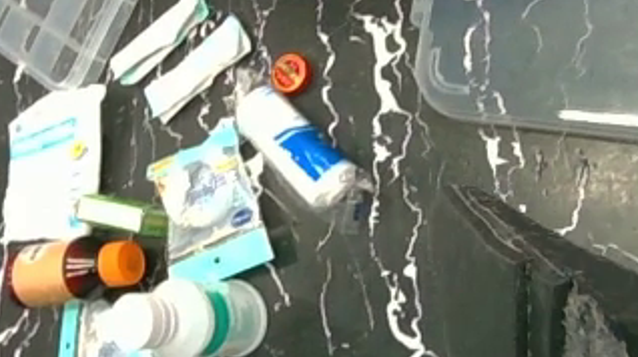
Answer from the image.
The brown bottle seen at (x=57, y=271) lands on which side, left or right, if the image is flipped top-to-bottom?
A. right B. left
B.
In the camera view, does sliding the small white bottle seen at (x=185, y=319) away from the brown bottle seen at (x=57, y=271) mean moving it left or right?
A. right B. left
A.
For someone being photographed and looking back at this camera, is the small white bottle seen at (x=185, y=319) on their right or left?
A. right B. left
A.
